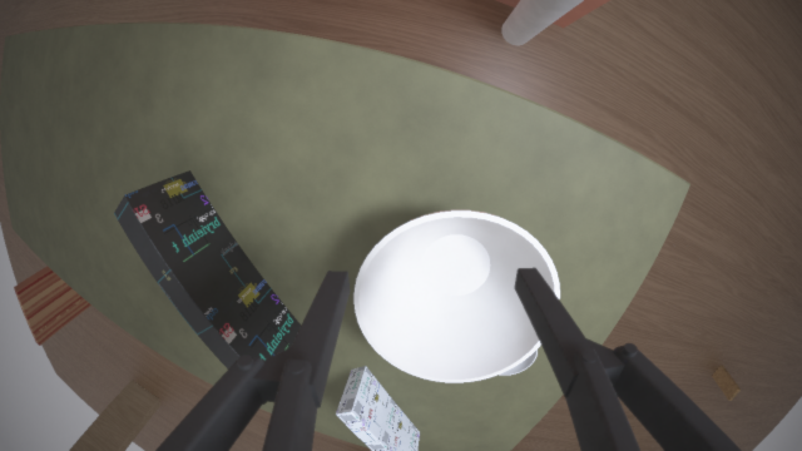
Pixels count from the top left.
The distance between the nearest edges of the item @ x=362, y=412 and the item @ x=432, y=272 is 9.3 cm.
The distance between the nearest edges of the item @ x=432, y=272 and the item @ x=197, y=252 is 11.3 cm.
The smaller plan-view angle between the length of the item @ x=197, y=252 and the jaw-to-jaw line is 58°.
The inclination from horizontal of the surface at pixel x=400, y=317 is 59°.
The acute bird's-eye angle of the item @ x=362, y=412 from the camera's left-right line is 62°.
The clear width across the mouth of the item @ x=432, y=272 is 14.8 cm.
